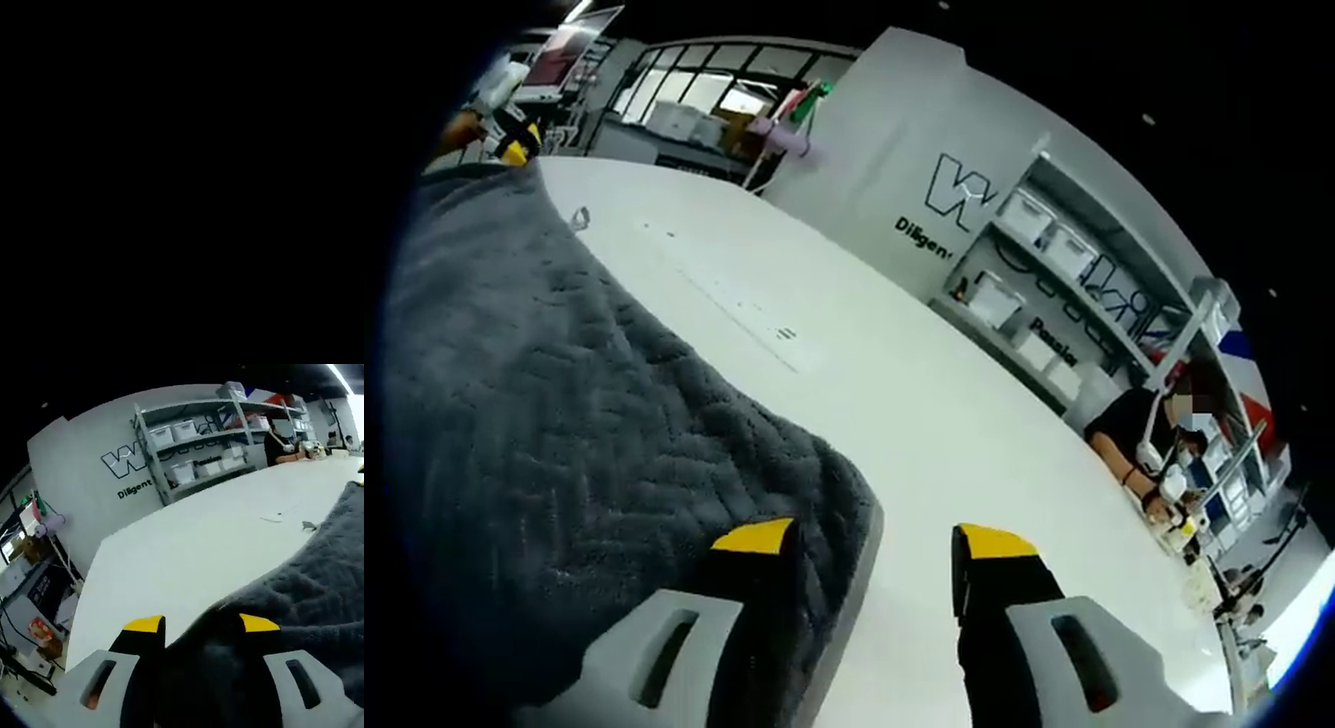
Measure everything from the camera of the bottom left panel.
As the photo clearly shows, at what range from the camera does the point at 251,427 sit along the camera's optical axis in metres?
2.116

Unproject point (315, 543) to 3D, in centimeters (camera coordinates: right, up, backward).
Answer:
(18.4, 0.3, -16.8)

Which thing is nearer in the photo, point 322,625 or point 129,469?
point 322,625

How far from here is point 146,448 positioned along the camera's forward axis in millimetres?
2041

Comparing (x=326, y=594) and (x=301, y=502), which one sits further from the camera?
(x=301, y=502)

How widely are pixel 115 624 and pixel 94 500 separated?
227.0 centimetres

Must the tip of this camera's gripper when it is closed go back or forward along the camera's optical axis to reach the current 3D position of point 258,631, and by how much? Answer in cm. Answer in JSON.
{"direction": "back", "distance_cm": 4.4}

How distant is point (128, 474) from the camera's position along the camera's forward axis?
2.129 meters

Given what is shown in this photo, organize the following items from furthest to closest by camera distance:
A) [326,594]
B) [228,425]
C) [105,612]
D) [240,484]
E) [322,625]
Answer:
1. [228,425]
2. [240,484]
3. [105,612]
4. [326,594]
5. [322,625]

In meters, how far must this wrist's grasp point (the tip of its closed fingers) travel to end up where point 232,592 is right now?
0.075

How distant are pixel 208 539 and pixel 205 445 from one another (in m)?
2.681

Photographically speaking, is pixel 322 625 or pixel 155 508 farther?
pixel 155 508

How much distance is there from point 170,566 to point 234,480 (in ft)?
2.454

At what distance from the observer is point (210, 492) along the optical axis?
730 millimetres

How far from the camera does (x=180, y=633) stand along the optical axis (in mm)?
158

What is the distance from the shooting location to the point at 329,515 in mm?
210

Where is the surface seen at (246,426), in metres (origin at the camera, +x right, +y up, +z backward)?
(0.903, 1.800, -1.755)

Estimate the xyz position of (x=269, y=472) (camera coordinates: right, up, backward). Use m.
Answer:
(0.505, 0.442, -0.775)

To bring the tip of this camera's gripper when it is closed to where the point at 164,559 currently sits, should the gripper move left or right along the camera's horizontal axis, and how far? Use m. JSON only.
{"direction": "left", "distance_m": 0.047}

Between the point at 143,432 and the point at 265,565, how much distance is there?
191.6 centimetres

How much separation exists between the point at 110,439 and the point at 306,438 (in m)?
4.701

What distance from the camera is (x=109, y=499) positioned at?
83.28 inches

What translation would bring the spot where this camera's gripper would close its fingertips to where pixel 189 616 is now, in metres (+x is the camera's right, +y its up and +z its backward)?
(-0.004, -0.031, -0.052)

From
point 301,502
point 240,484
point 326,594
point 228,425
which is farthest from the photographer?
point 228,425

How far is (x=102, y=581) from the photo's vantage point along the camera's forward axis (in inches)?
13.26

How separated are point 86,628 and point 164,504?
2.356 m

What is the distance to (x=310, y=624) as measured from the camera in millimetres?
91
